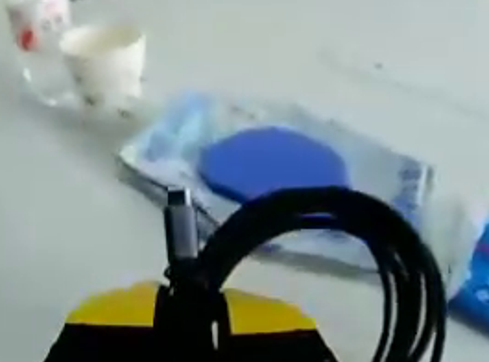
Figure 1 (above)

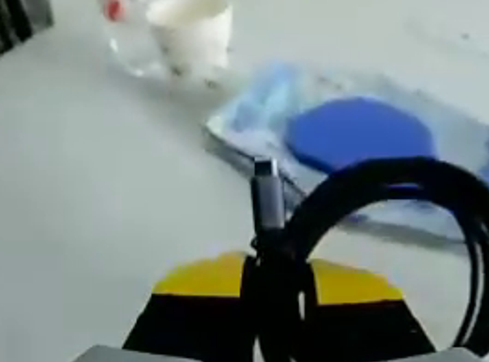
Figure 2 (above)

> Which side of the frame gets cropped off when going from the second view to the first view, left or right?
left
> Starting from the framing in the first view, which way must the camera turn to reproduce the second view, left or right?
left
